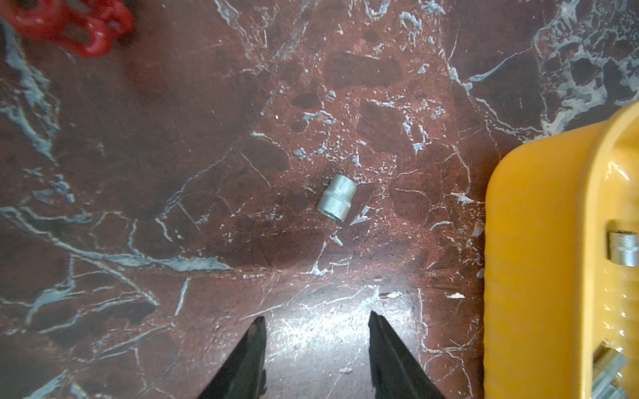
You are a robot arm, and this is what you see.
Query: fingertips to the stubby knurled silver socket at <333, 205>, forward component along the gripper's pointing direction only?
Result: 2.0 inches.
